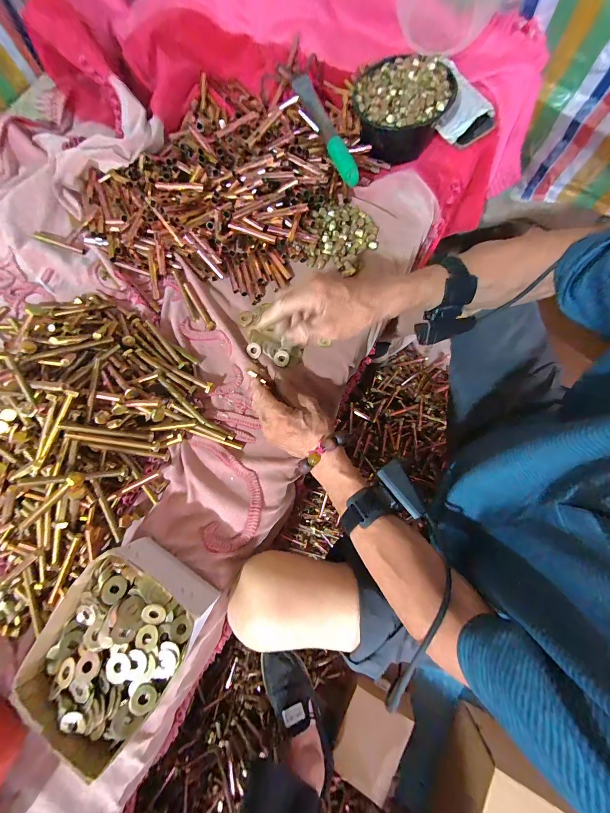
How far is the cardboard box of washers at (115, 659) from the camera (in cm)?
33.2
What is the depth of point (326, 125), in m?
0.478
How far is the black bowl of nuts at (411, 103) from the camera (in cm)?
51.2
